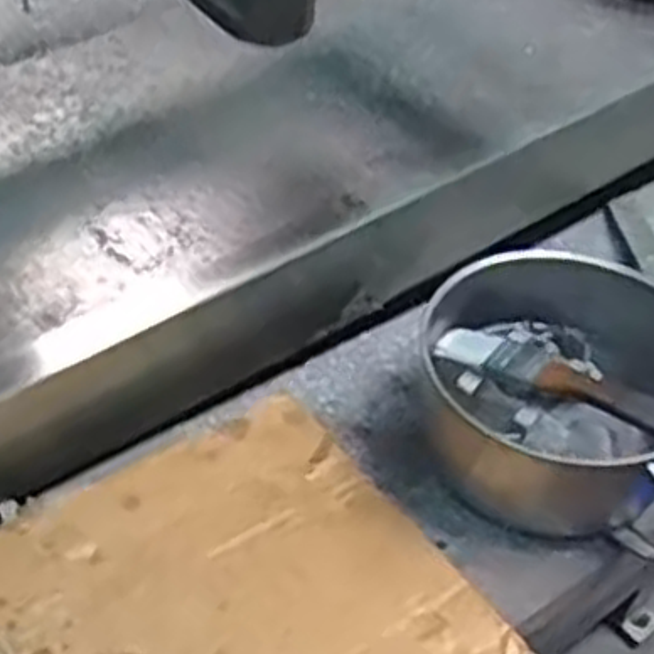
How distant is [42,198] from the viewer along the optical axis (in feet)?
2.16

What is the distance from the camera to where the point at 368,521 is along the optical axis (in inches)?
22.41

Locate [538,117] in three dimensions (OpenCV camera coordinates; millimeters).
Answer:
(139, -136, 769)

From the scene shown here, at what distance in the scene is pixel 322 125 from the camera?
731mm

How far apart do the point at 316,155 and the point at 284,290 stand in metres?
0.09

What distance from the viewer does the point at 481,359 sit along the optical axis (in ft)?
1.93

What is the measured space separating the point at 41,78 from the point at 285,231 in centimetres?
19.6

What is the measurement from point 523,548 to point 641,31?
0.44m

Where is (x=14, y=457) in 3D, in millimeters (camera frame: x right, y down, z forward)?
(-165, 70, 605)

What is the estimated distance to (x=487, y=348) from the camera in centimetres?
59.1

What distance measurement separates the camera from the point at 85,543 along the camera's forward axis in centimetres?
55.1

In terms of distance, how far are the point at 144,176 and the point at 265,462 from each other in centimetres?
19.7

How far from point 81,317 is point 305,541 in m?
0.17

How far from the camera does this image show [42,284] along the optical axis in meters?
0.61

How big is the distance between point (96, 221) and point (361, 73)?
227 mm

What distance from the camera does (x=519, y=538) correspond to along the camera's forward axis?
57.9 centimetres

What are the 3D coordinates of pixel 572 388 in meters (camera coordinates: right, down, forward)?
(0.119, 0.030, 0.556)

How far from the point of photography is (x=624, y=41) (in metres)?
0.84
